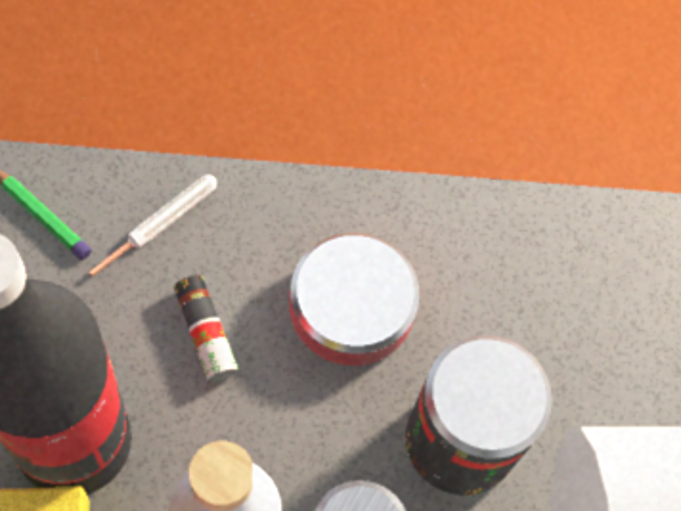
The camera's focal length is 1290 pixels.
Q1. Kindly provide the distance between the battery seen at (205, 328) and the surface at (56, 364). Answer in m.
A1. As the crow flies, the battery seen at (205, 328) to the surface at (56, 364) is 0.220 m.

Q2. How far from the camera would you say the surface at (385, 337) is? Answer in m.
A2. The distance from the camera to the surface at (385, 337) comes out to 0.832 m.

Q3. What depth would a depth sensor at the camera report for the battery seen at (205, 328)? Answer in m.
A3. The battery seen at (205, 328) sits 0.841 m from the camera.

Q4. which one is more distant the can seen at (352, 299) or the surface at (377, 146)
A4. Out of the can seen at (352, 299) and the surface at (377, 146), the one further from the camera is the surface at (377, 146).

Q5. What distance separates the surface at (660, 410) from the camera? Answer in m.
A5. The surface at (660, 410) has a depth from the camera of 0.862 m.

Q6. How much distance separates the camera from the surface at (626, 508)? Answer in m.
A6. The estimated depth of the surface at (626, 508) from the camera is 0.328 m.

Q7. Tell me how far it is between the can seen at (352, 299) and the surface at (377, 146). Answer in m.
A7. The vector from the can seen at (352, 299) to the surface at (377, 146) has a length of 0.913 m.

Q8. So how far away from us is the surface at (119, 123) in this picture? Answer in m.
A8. The range from the camera to the surface at (119, 123) is 1.723 m.

